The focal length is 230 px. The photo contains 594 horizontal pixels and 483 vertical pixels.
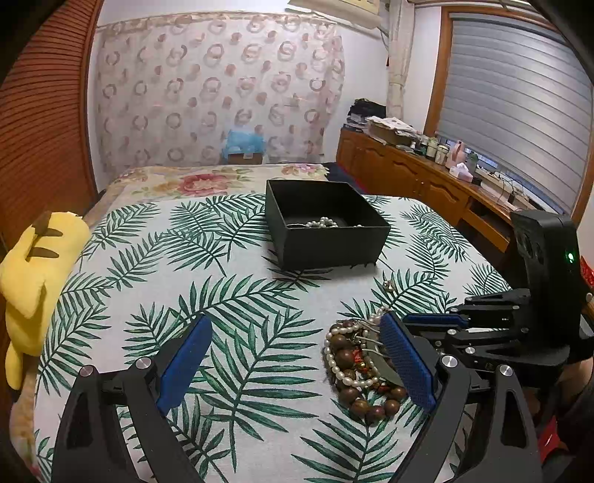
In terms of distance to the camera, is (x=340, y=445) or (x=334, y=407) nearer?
(x=340, y=445)

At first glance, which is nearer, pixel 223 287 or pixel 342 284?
pixel 223 287

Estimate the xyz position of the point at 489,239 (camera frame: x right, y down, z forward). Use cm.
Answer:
(107.2, -7.3, 92.9)

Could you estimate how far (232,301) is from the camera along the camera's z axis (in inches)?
8.36

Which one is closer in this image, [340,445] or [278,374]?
[340,445]

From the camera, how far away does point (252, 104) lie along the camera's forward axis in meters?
1.710

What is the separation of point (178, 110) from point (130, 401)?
2.138 m

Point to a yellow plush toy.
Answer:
(33, 268)

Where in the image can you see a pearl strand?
[321,223]

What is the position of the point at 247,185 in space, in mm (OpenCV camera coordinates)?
(-253, -345, 1127)

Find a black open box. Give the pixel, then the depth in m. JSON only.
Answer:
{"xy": [330, 245], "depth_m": 0.245}

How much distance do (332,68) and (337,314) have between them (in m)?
2.326

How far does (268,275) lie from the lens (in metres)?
0.246

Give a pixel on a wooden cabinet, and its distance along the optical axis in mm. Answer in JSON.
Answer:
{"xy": [408, 175], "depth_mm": 1443}

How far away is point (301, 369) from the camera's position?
0.167 metres

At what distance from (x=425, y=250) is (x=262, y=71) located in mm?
2048

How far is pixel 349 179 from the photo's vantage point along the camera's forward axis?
52.94 inches

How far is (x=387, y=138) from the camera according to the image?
1588mm

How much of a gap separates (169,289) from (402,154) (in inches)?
68.48

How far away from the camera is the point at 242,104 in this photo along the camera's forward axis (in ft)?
5.509

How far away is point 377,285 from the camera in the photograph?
0.837 ft
